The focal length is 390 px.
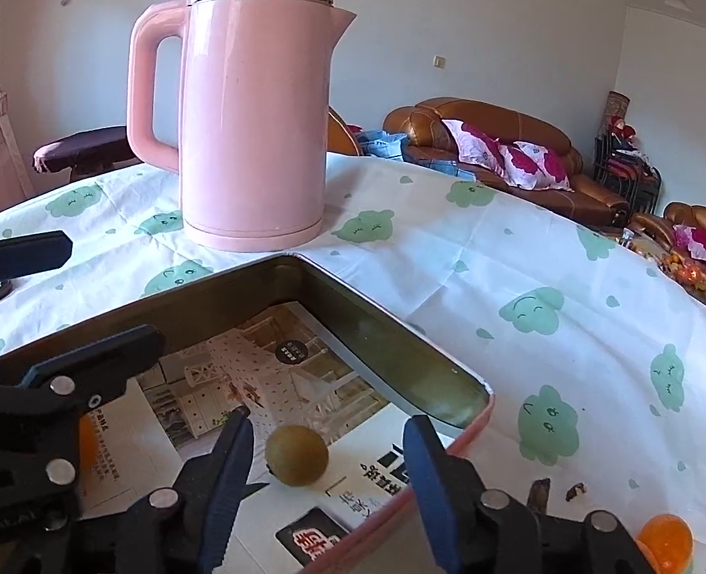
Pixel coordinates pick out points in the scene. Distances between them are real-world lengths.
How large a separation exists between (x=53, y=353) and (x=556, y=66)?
4.013 meters

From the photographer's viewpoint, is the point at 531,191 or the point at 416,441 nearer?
the point at 416,441

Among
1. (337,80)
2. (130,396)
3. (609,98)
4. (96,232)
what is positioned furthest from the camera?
(609,98)

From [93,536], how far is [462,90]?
318.3cm

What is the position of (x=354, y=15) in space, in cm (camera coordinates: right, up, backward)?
(0.6, 23.5, -27.2)

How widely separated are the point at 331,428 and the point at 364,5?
2.691m

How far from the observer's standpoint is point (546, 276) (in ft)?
1.022

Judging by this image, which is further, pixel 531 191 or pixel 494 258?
pixel 531 191

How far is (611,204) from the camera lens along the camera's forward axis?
265.3 centimetres

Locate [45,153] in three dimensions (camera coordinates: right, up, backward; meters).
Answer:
(-1.425, 0.684, -1.313)

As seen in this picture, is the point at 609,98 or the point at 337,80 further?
the point at 609,98

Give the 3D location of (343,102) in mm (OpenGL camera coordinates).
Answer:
(-45, 1242, -2375)

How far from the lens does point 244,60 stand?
24.6 cm

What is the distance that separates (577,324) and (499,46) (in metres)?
3.202

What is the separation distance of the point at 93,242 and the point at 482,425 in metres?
0.351

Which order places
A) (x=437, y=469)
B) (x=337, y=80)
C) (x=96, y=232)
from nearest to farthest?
(x=437, y=469) → (x=96, y=232) → (x=337, y=80)

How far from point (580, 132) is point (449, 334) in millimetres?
4226

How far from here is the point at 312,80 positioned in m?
0.275

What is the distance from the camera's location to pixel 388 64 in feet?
7.691

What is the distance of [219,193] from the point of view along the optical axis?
29.7 cm

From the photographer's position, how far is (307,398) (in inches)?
7.55

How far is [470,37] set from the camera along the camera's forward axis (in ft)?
7.974

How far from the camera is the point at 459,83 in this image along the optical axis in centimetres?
261.1
